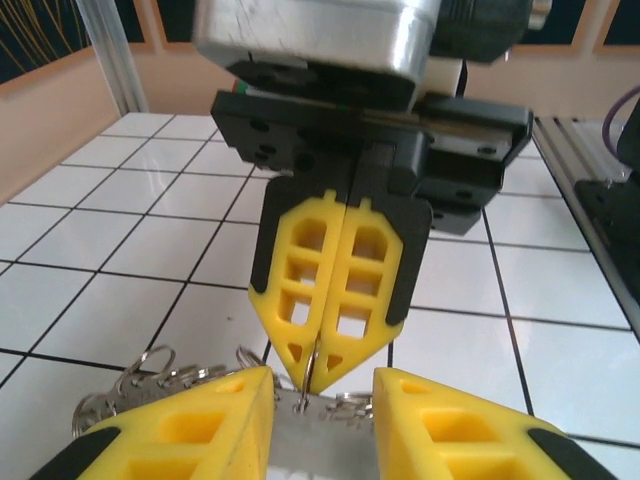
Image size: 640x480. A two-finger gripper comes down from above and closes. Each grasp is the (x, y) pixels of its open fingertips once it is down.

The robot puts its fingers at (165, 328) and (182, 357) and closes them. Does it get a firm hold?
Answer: No

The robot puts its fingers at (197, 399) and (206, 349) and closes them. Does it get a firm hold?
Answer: Yes

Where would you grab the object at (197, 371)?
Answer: [[171, 362], [195, 393]]

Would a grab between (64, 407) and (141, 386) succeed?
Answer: No

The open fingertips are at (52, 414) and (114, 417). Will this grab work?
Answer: Yes

